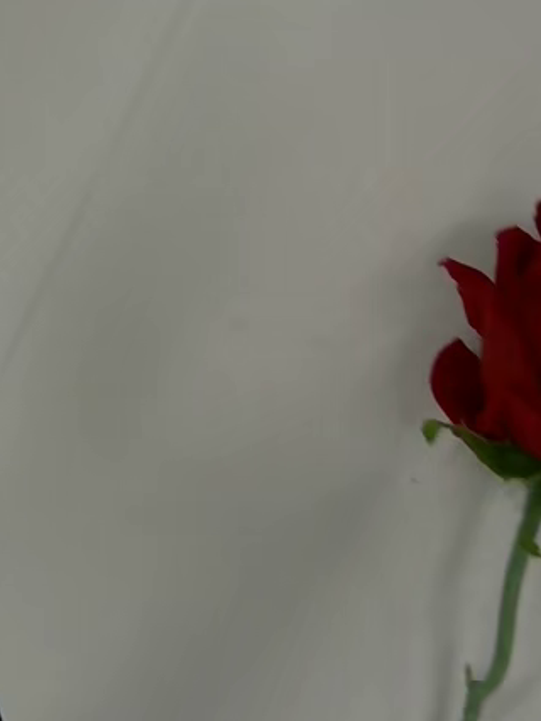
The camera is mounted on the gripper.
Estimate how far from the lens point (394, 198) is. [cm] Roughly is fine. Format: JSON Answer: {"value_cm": 21}
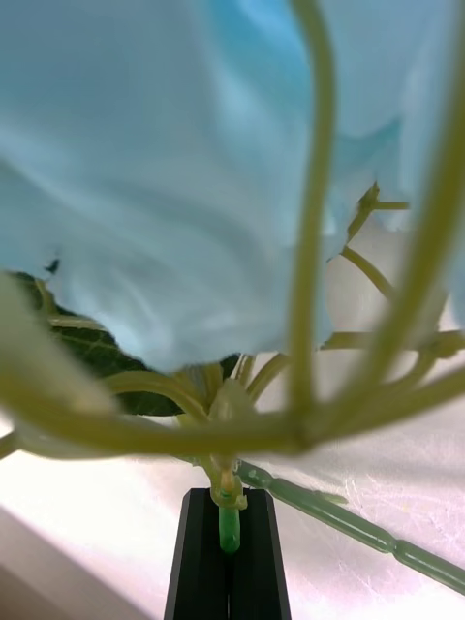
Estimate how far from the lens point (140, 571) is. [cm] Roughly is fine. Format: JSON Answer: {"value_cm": 14}
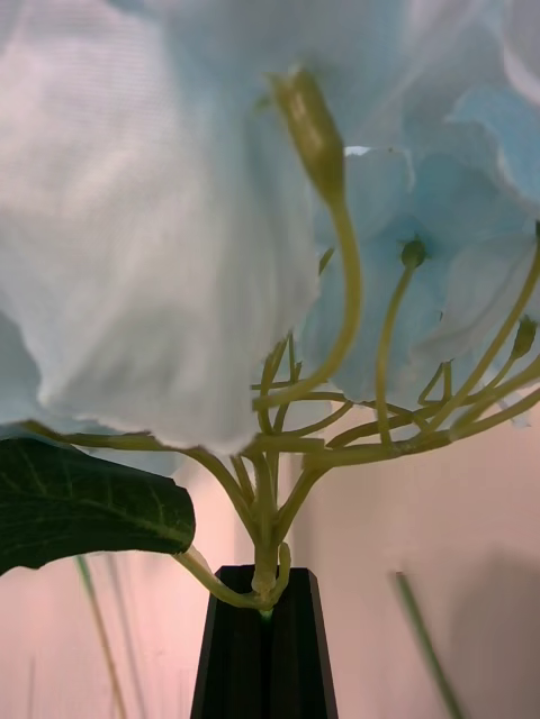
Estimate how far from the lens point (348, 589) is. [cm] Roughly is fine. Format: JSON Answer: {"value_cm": 28}
